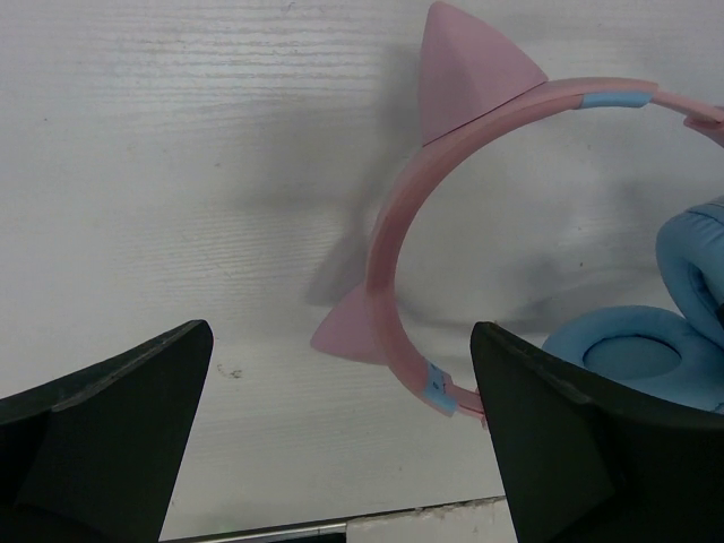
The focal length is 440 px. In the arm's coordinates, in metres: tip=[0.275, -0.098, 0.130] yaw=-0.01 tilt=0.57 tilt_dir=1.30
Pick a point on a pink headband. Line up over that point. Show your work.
Pink headband: pixel (481, 91)
Going straight down, the gripper lands at: (316, 243)
Error right in the image ≈ 0.054 m
Error up in the image ≈ 0.077 m
Image right, in the arm's axes = (cos(yaw), sin(yaw)) = (cos(-0.01), sin(-0.01)) = (1.000, -0.010)
Image up, in the arm's axes = (-sin(yaw), cos(yaw)) = (0.010, 1.000)
Move = error right × image right + error up × image up = 0.054 × (1.000, -0.010) + 0.077 × (0.010, 1.000) = (0.055, 0.076) m
Goal = tip + move = (0.275, -0.098) + (0.055, 0.076) = (0.330, -0.022) m
Distance to move = √(0.055² + 0.076²) = 0.094 m
Lined up already (within 0.02 m)? 0.094 ≥ 0.02, so no
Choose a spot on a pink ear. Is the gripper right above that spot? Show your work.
Pink ear: pixel (473, 70)
Going straight down, the gripper lands at: (316, 243)
Error right in the image ≈ 0.052 m
Error up in the image ≈ 0.084 m
Image right, in the arm's axes = (cos(yaw), sin(yaw)) = (cos(-0.01), sin(-0.01)) = (1.000, -0.010)
Image up, in the arm's axes = (-sin(yaw), cos(yaw)) = (0.010, 1.000)
Move = error right × image right + error up × image up = 0.052 × (1.000, -0.010) + 0.084 × (0.010, 1.000) = (0.053, 0.083) m
Goal = tip + move = (0.275, -0.098) + (0.053, 0.083) = (0.328, -0.015) m
Distance to move = √(0.053² + 0.083²) = 0.098 m
Lined up (within 0.02 m)? 0.098 ≥ 0.02, so no
